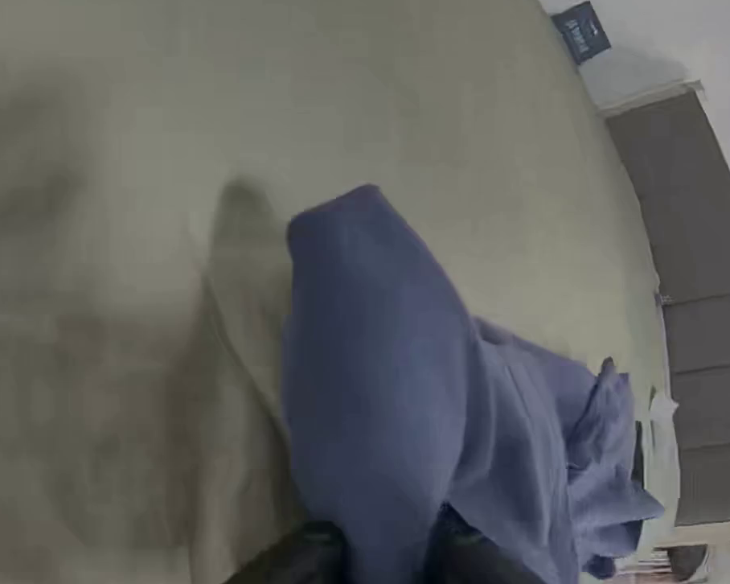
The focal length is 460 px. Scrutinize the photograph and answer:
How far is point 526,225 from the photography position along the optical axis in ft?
1.19

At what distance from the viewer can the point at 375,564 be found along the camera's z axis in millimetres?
84

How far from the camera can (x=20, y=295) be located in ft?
0.30

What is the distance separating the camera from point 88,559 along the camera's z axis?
87 mm

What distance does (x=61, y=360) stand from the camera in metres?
0.10

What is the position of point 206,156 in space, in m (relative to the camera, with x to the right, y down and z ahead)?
(-0.052, -0.044, 0.139)

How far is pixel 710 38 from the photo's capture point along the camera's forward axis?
0.92 meters

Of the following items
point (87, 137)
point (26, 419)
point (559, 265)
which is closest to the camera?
point (26, 419)

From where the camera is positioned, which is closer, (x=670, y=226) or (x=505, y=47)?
(x=505, y=47)

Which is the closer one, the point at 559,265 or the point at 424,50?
the point at 424,50

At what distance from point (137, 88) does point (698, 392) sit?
1.06 m

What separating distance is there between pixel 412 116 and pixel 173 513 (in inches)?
8.91

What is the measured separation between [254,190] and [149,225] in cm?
4.2

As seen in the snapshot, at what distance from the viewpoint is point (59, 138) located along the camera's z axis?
102 millimetres

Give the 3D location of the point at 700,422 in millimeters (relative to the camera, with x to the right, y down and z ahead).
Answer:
(705, 269, 760)

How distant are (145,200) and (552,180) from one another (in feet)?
1.49

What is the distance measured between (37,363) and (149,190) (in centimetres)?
5.8

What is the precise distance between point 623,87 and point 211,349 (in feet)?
4.87

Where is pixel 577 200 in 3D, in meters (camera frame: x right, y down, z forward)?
(0.278, -0.123, 0.551)

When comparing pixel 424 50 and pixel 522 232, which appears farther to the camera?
pixel 522 232

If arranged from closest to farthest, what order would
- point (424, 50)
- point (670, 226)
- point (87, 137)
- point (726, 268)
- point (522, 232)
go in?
point (87, 137), point (424, 50), point (522, 232), point (726, 268), point (670, 226)

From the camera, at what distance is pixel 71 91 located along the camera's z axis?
0.346 ft

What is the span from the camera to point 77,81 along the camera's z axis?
0.11m
